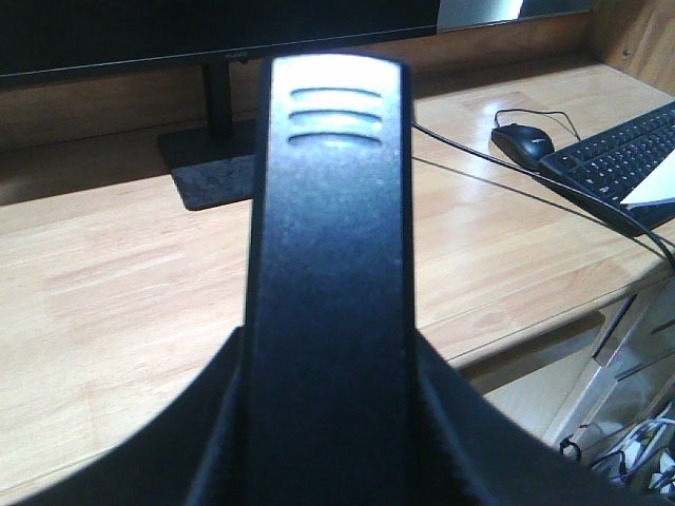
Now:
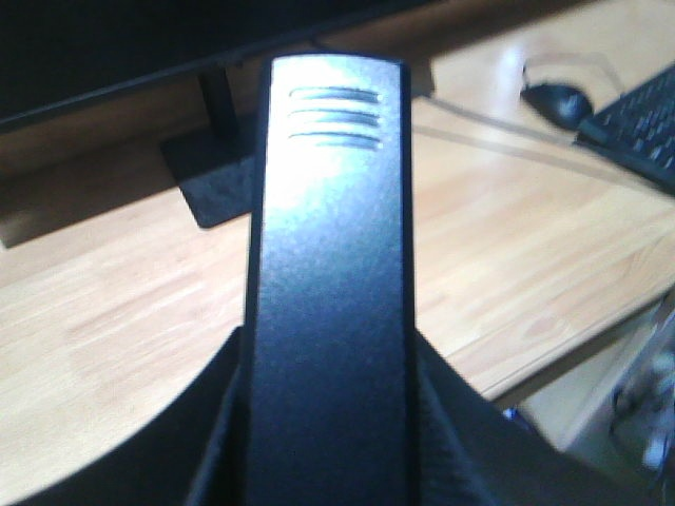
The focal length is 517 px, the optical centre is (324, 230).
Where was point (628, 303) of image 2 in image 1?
[570, 308]
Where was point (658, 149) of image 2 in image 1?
[607, 186]
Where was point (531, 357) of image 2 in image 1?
[479, 343]
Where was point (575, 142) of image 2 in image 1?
[536, 176]
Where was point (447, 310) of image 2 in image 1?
hidden
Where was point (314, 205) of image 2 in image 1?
moved
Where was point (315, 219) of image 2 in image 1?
moved
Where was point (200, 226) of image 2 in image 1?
[187, 206]
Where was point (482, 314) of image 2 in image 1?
[439, 304]
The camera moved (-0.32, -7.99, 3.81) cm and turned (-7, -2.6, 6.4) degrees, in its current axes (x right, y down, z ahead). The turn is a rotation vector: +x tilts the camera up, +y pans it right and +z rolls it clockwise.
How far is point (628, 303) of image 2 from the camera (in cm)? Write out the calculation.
Same point in image 1: (570, 308)
Lens distortion: small
With the camera's turn undone = (570, 308) rotated by (7, 2.6, -6.4) degrees = (601, 216)
Shift in y = 216 - 303 = -87 px
Pixels from centre = 216 - 230 = -14 px
Depth = (focal length × move down - pixels from centre × move ahead) / shift = (517 × (-7.99) - (-14) × 3.81) / (-87) = (-4130.83 - (-53.34)) / (-87) = -4077.49 / (-87) = 46.9 cm
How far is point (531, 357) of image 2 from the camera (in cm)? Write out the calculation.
Same point in image 1: (479, 343)
Lens distortion: small
With the camera's turn undone = (479, 343) rotated by (7, 2.6, -6.4) degrees = (510, 260)
Shift in y = 260 - 357 = -97 px
Pixels from centre = 260 - 230 = 30 px
Depth = (focal length × move down - pixels from centre × move ahead) / shift = (517 × (-7.99) - 30 × 3.81) / (-97) = (-4130.83 - 114.3) / (-97) = -4245.13 / (-97) = 43.8 cm
